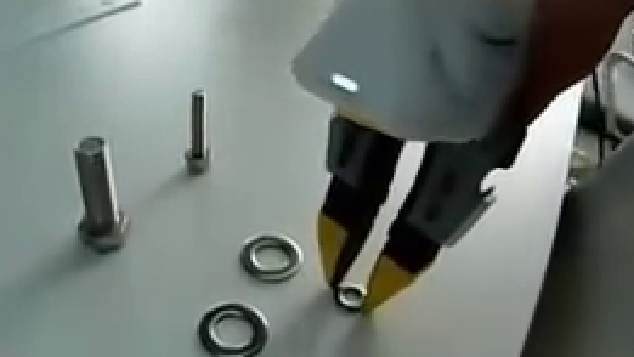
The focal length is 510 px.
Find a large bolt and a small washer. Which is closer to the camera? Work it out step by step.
Large bolt: pixel (105, 224), depth ≈ 29.3 cm
Small washer: pixel (224, 350), depth ≈ 24.8 cm
Compare the depths: 24.8 < 29.3
Answer: small washer
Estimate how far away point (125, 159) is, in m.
0.375
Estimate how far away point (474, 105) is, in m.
0.161
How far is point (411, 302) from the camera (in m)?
0.282
